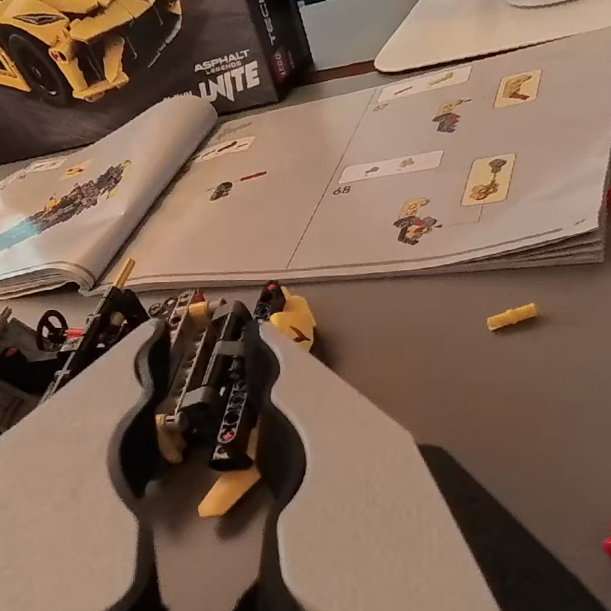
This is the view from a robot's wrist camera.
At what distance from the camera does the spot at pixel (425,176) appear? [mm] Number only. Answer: 328
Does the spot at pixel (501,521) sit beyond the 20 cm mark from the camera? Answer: no
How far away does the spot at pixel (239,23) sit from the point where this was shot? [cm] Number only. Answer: 44.9
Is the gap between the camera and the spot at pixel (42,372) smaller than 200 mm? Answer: no
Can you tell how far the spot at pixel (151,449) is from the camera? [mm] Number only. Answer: 103
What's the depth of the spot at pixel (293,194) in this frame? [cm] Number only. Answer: 35.9
